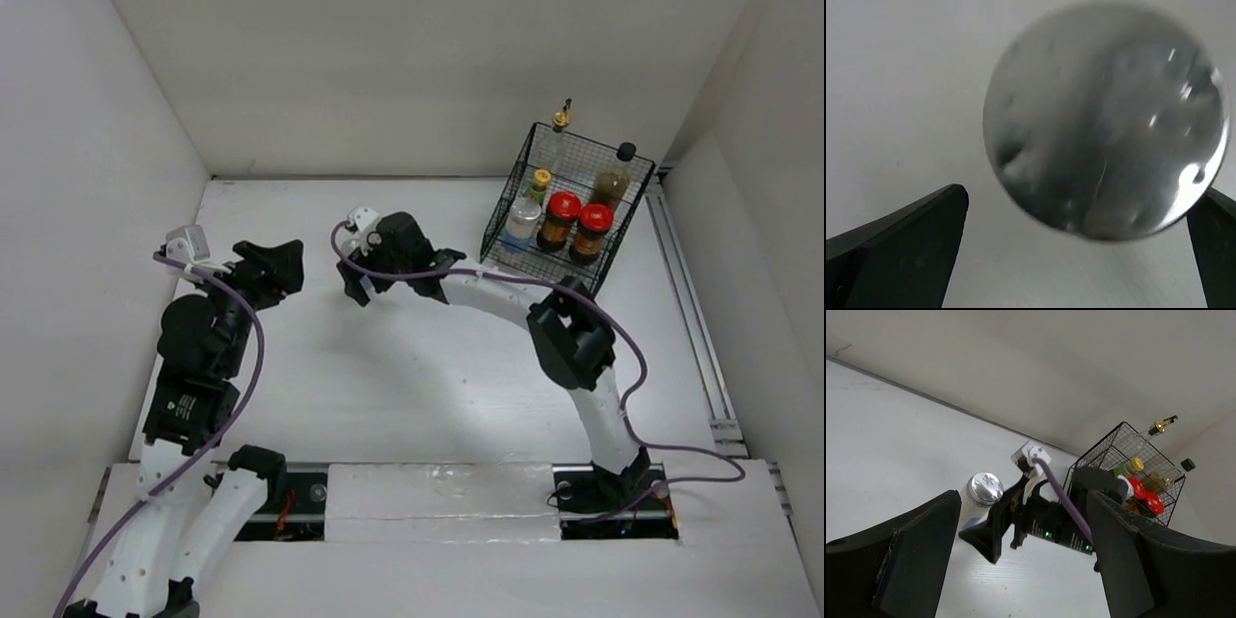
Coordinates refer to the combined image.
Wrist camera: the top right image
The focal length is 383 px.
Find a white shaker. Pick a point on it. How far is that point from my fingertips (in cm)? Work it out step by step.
Where the fingertips would meet: at (1074, 191), depth ≈ 14.9 cm
White shaker: at (1106, 121), depth ≈ 8.4 cm
Ahead = object depth − fingertip depth = 8.4 − 14.9 = -6.5 cm
Right of the fingertips ≈ 0.9 cm
Down from the fingertips ≈ -2.4 cm
Total distance = √(ahead² + right² + down²) = √((-6.5)² + 0.9² + (-2.4)²) = 7.0 cm
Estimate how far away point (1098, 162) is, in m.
0.084
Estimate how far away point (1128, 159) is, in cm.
8.3
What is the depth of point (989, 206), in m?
0.234
